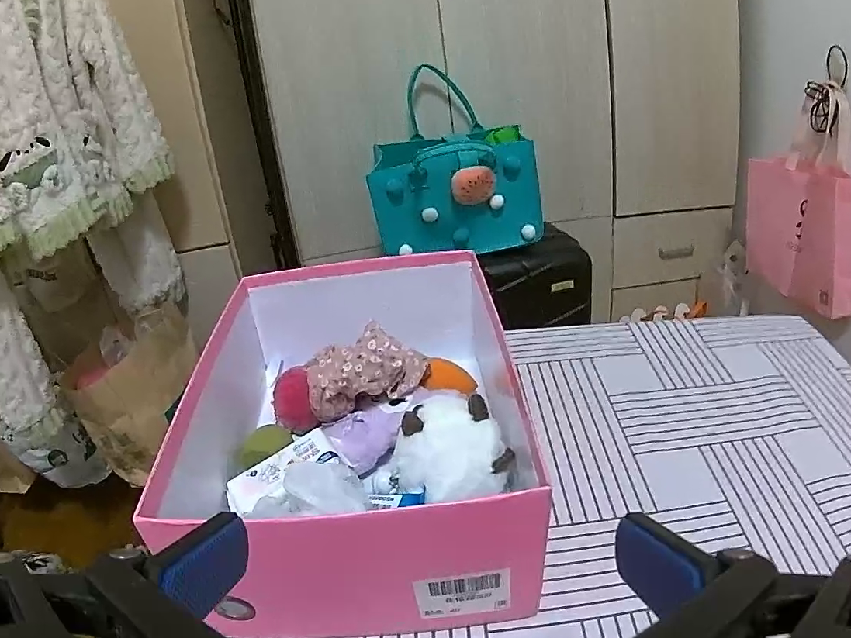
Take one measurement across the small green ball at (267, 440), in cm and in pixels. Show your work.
True size: about 4.3 cm
Edges: (237, 459), (286, 429)
Apparent size = sqrt((286 - 237)^2 + (459 - 429)^2) = 57 px
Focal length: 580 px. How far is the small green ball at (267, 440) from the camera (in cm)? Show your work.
Depth = focal length * true size / apparent size = 580 * 4.3 / 57 = 43.8 cm
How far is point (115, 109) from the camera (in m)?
0.913
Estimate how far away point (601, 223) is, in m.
1.245
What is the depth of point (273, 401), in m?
0.476
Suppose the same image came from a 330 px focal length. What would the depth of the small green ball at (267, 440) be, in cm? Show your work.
Depth = focal length * true size / apparent size = 330 * 4.3 / 57 = 24.9 cm
